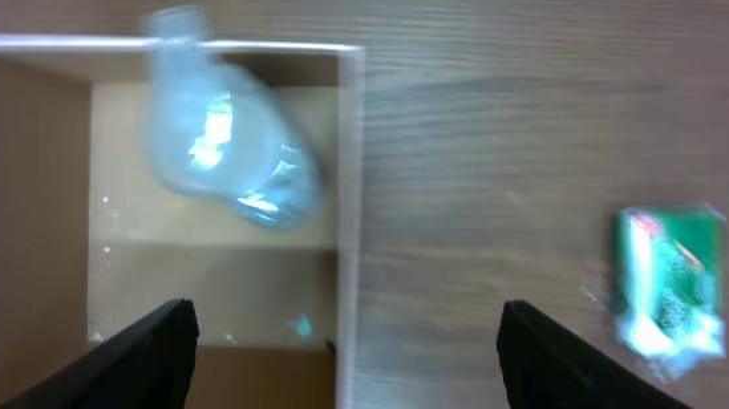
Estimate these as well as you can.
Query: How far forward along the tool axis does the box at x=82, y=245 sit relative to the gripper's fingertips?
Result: Around 7 inches
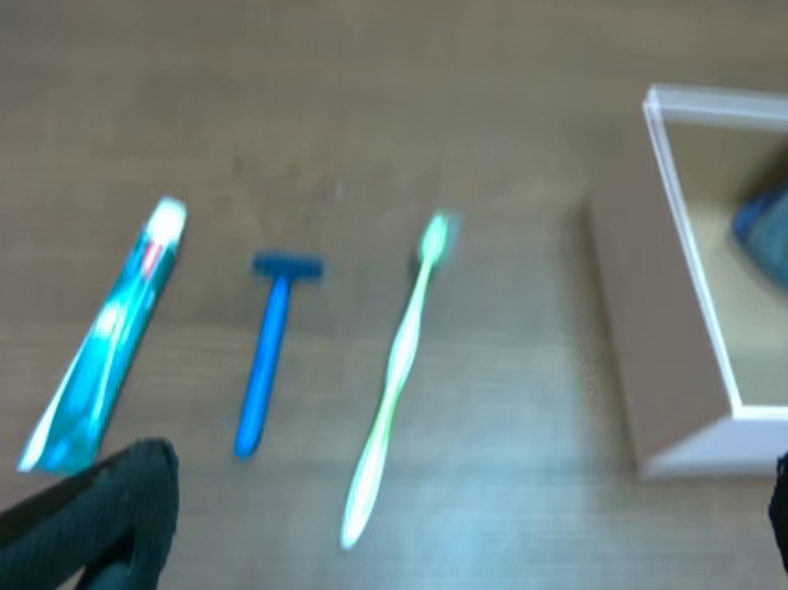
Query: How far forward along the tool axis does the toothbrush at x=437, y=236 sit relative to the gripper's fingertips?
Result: Around 10 inches
